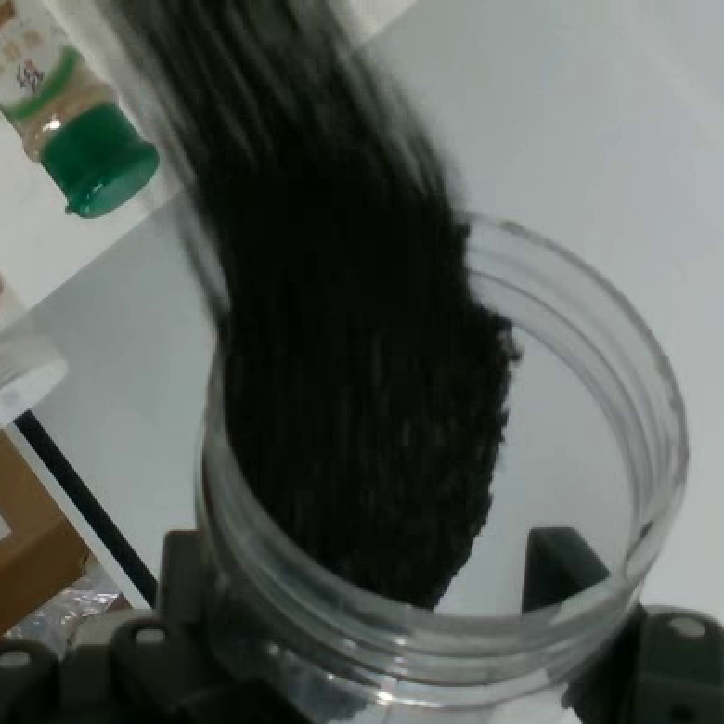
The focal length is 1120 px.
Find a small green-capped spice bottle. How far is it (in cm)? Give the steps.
Location: (49, 91)
Endpoints: (3, 114), (83, 55)
Size in pixels = sqrt((83 - 3)^2 + (114 - 55)^2) = 99 px
Real size: about 3.3 cm
Depth = focal length * real size / size in pixels = 1120 * 3.3 / 99 = 37.3 cm
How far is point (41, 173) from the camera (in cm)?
62.0
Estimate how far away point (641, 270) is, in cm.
92.2
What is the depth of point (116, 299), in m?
1.062
